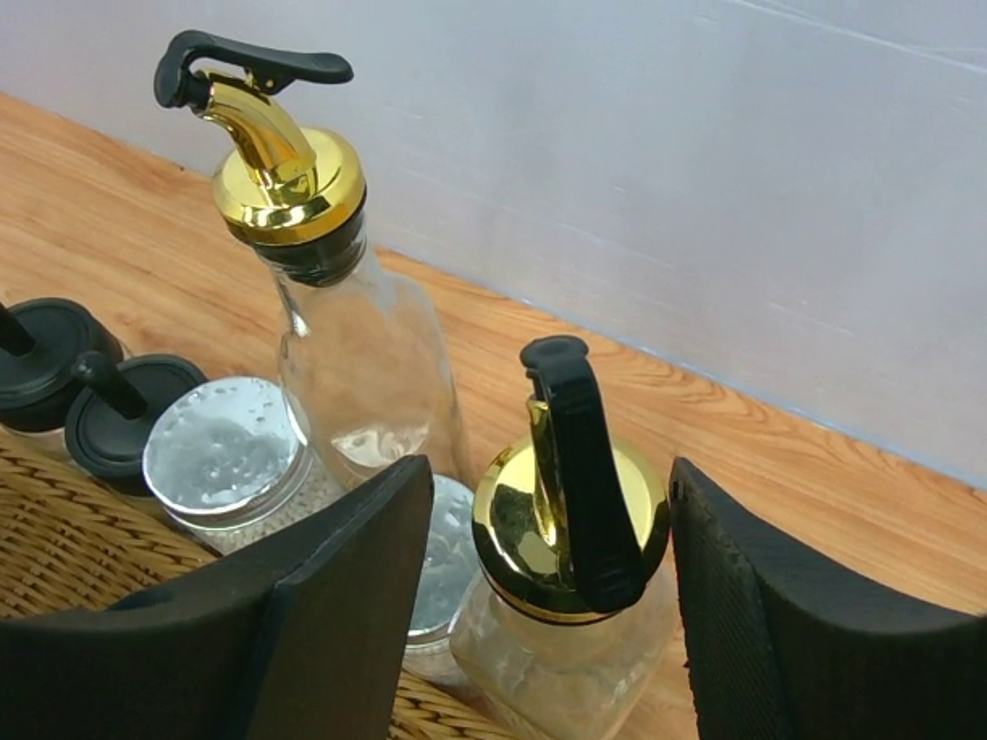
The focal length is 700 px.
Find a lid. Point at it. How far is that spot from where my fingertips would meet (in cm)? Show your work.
Where the fingertips would meet: at (542, 475), depth ≈ 14.9 cm
Lid: at (569, 509), depth ≈ 9.5 cm
Ahead = object depth − fingertip depth = 9.5 − 14.9 = -5.4 cm
Right of the fingertips ≈ 0.6 cm
Down from the fingertips ≈ -0.2 cm
Straight-line distance = √(ahead² + right² + down²) = √((-5.4)² + 0.6² + (-0.2)²) = 5.4 cm
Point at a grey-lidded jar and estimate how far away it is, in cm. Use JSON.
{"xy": [236, 477], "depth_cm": 24.5}
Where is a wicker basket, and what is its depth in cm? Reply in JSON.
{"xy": [18, 542], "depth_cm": 37.6}
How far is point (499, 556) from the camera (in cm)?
11.7
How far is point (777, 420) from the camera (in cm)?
42.8
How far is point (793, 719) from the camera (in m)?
0.062
